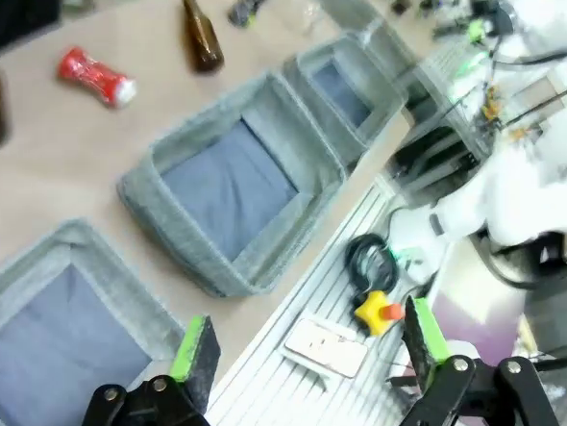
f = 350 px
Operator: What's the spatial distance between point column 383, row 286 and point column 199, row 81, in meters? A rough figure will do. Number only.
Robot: 0.62
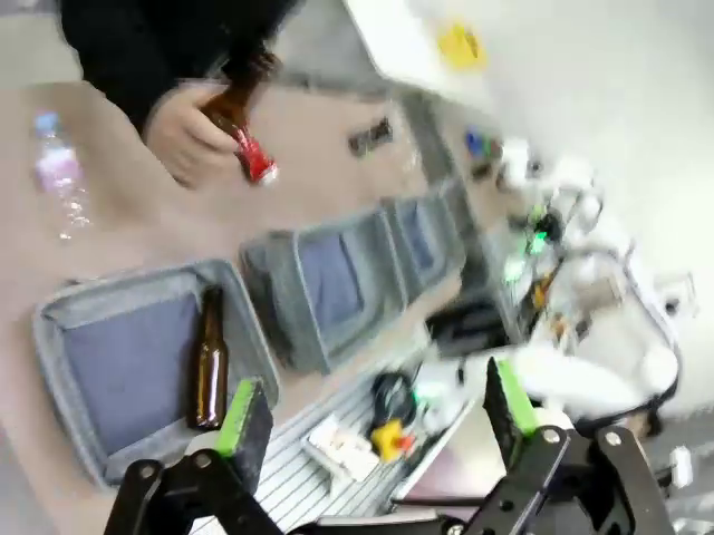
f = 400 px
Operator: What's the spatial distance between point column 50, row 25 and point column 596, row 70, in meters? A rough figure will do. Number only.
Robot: 3.62
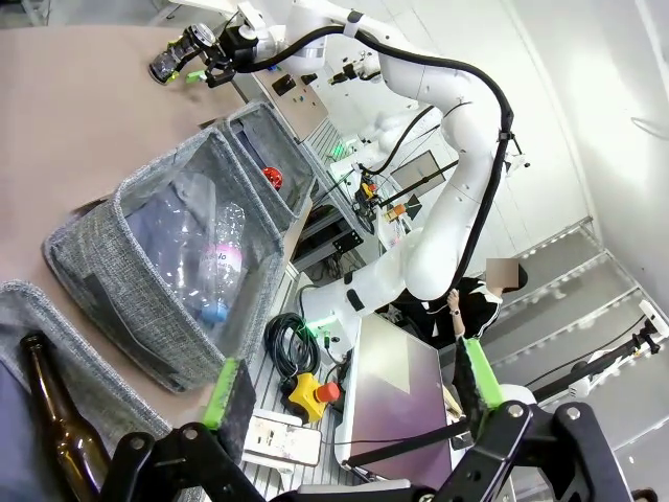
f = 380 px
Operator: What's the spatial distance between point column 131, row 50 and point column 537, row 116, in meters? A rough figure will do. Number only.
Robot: 3.46
